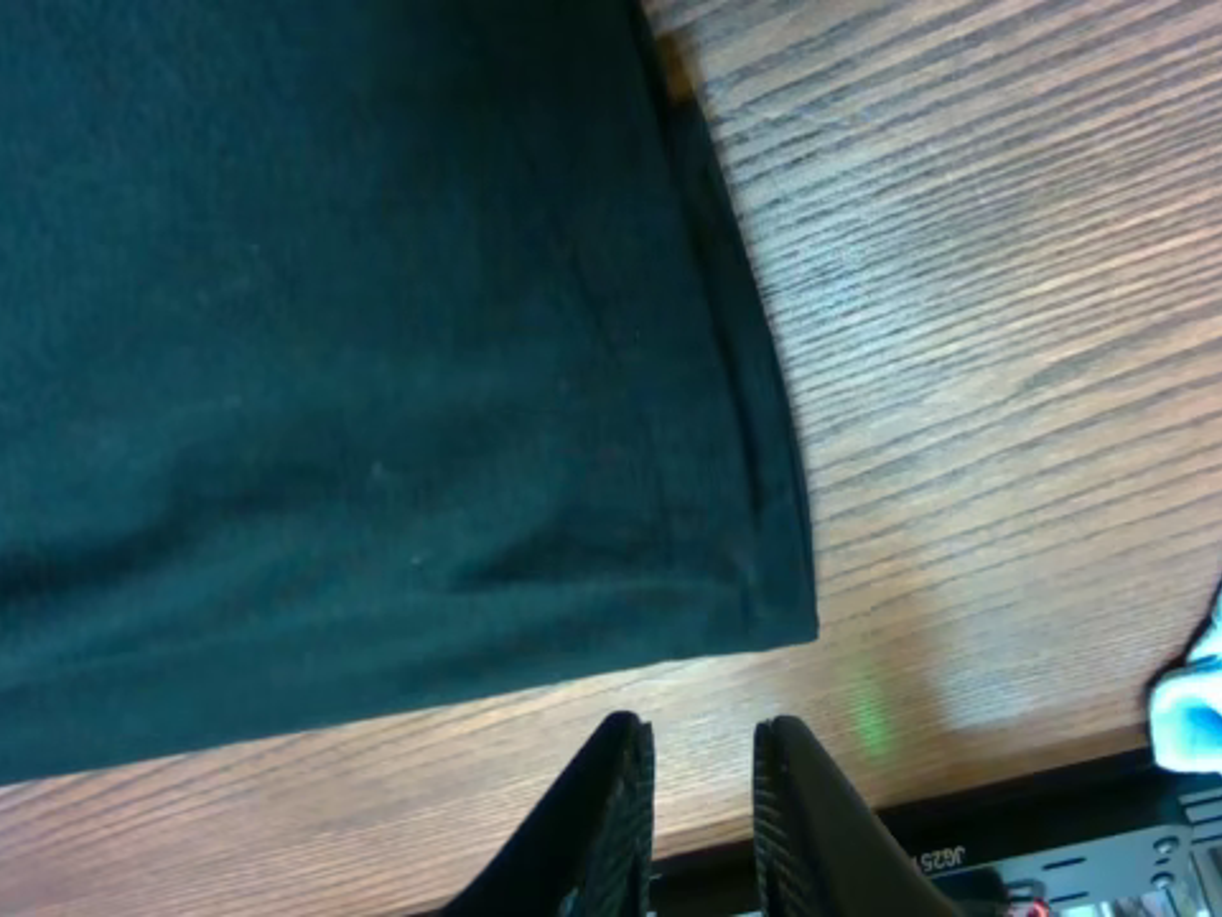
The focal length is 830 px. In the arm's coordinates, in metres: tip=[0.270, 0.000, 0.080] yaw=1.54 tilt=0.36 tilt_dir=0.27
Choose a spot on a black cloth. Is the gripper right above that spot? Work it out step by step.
Black cloth: pixel (347, 454)
Going straight down, the gripper lands at: (652, 320)
Gap right in the image ≈ -0.065 m
Gap up in the image ≈ -0.030 m
Image right, in the arm's axes = (cos(yaw), sin(yaw)) = (cos(1.54), sin(1.54)) = (0.031, 1.000)
Image up, in the arm's axes = (-sin(yaw), cos(yaw)) = (-1.000, 0.031)
Move = gap right × image right + gap up × image up = -0.065 × (0.031, 1.000) + (-0.030) × (-1.000, 0.031) = (0.028, -0.066) m
Target = tip + move = (0.270, 0.000) + (0.028, -0.066) = (0.298, -0.066) m
Distance to move = √(0.028² + (-0.066)²) = 0.072 m
Lined up (within 0.02 m)? 0.072 ≥ 0.02, so no
